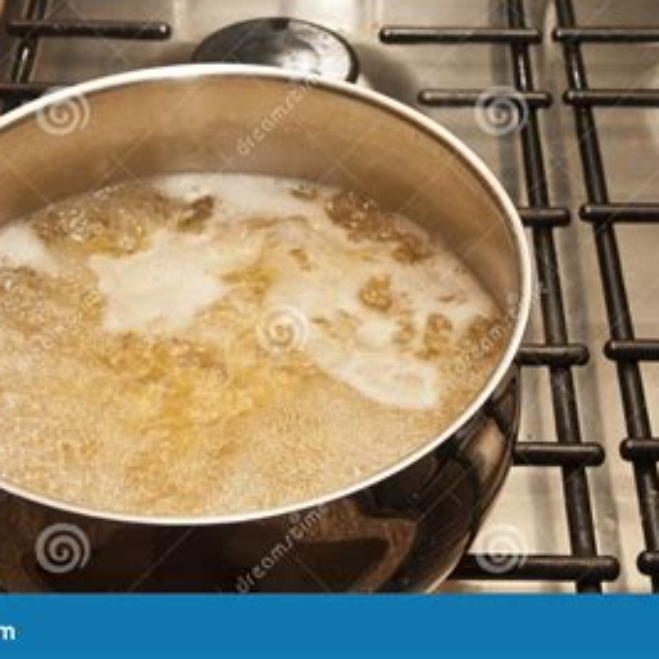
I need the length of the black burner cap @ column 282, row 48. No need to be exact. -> Looks like 64 mm.
